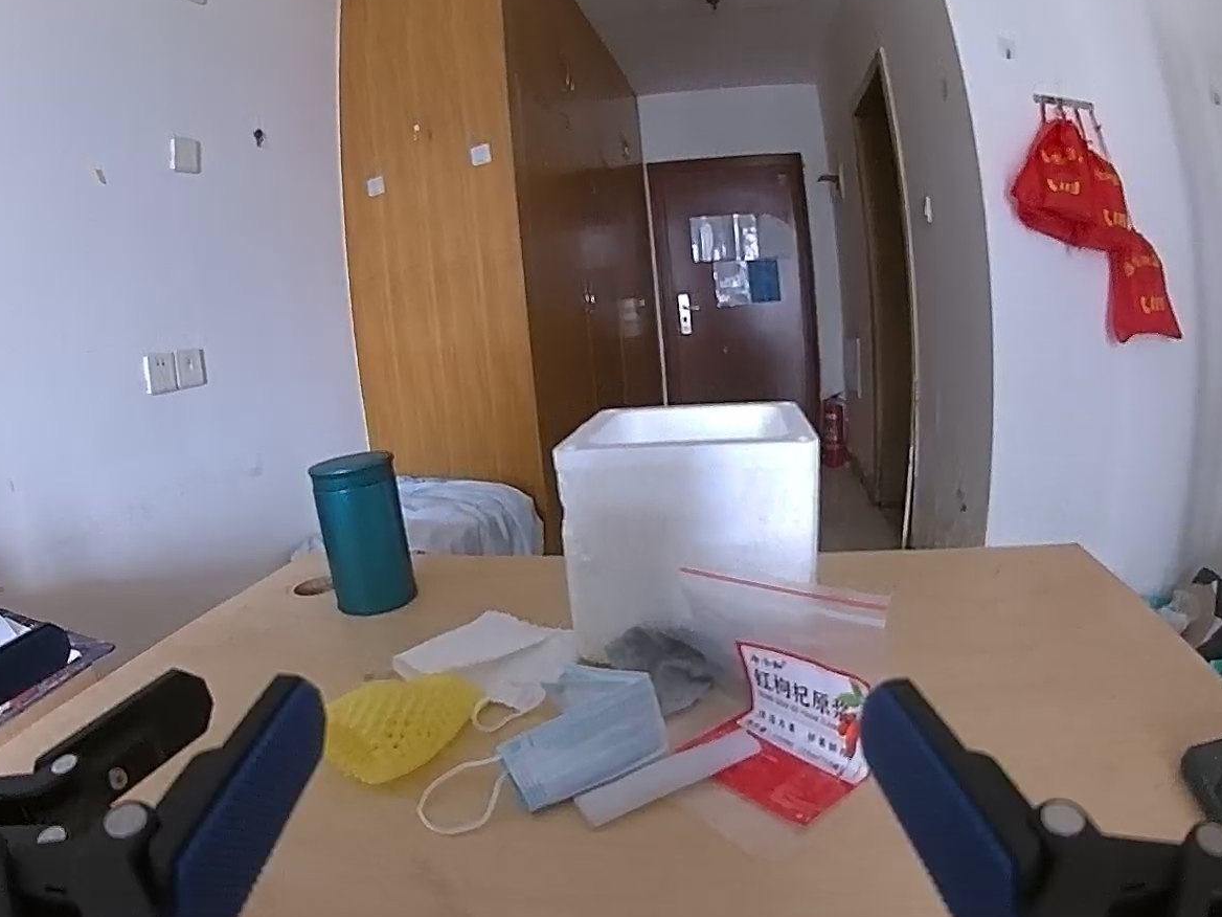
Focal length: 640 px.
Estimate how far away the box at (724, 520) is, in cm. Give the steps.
Real size ≈ 17.1 cm
Opposite edges: (563, 538), (817, 511)
Apparent size = √((817 - 563)² + (538 - 511)²) = 255 px
Depth = focal length · real size / apparent size = 640 · 17.1 / 255 = 42.9 cm
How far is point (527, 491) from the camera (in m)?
1.93
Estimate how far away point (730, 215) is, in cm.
380.2
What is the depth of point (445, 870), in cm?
27.3
